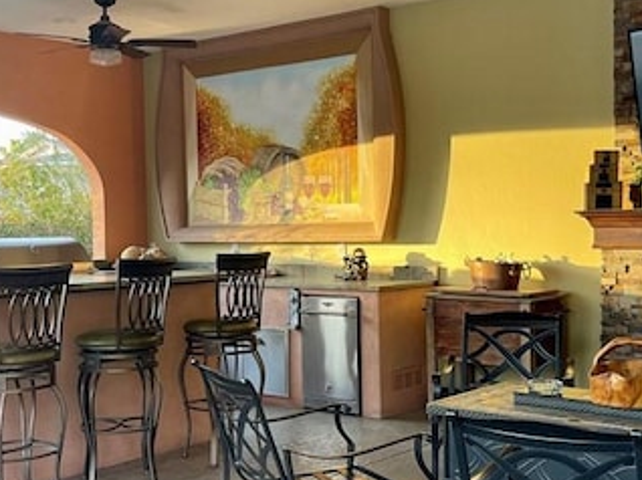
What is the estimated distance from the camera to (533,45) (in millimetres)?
6143

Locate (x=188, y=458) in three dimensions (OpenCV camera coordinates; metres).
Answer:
(-0.73, 1.20, 4.96)

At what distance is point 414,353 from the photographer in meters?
6.32

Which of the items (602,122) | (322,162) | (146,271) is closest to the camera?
(146,271)

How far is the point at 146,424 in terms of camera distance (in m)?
4.62

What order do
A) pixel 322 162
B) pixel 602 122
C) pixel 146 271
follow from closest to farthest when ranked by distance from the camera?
pixel 146 271
pixel 602 122
pixel 322 162

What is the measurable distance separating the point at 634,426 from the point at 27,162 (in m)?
8.54

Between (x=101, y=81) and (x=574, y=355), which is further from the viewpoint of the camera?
(x=101, y=81)

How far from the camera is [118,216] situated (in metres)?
8.38

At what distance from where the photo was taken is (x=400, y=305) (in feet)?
20.4

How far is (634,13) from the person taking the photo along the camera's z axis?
564 centimetres

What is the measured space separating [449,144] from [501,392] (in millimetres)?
3376

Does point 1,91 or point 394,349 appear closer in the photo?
point 394,349

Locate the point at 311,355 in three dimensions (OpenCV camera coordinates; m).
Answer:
(-0.06, 0.81, 6.34)

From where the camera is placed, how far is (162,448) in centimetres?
510

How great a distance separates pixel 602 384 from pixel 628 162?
9.60ft

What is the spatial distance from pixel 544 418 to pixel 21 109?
585cm

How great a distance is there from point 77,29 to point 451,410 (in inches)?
213

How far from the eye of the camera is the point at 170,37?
783 centimetres

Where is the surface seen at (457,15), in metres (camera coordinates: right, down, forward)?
(0.96, -1.59, 6.48)

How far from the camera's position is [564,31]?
600cm

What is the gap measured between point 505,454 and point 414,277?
4.01 m

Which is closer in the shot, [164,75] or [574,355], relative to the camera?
[574,355]
